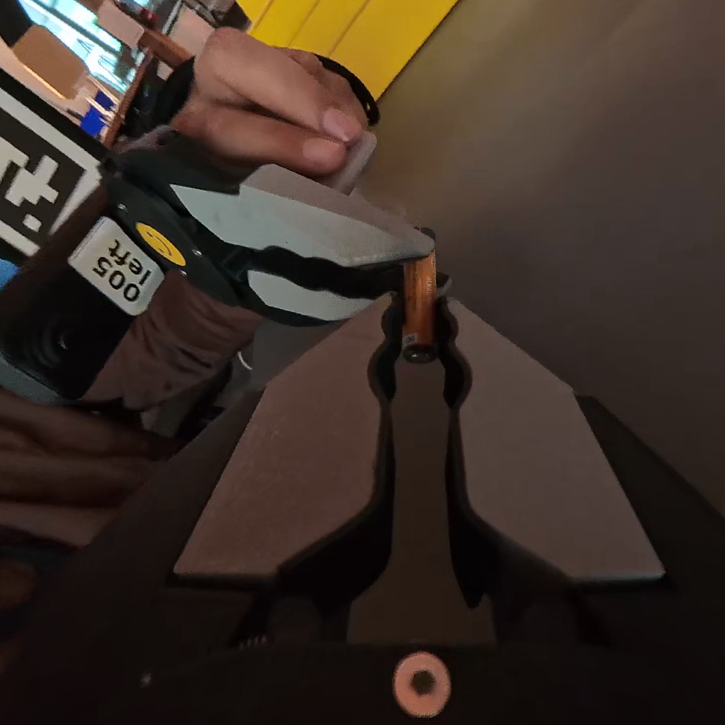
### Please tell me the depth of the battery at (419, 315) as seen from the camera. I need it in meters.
0.139 meters.

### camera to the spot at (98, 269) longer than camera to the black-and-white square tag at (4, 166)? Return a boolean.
False

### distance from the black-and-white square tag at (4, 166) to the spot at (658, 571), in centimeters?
98.0 centimeters.

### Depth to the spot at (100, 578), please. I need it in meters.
0.069 meters.

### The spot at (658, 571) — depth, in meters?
0.061 meters.

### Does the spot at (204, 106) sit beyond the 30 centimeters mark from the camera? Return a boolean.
False

